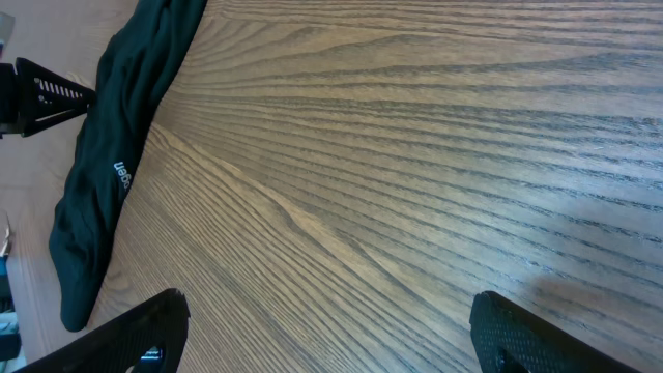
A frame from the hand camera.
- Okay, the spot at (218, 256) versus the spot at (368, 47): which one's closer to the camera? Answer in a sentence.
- Looking at the spot at (218, 256) and the spot at (368, 47), what sits nearer the lens is the spot at (368, 47).
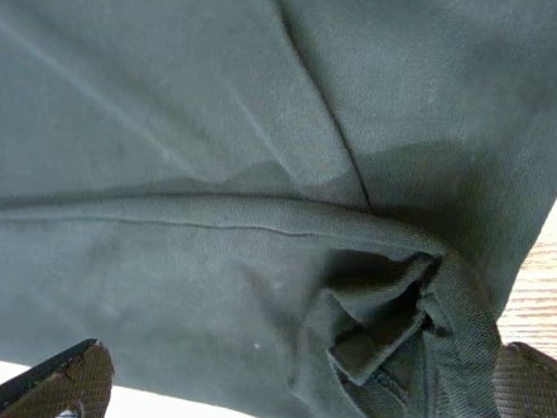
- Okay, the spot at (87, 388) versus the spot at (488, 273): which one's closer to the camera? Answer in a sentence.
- Looking at the spot at (87, 388) and the spot at (488, 273), what sits nearer the lens is the spot at (87, 388).
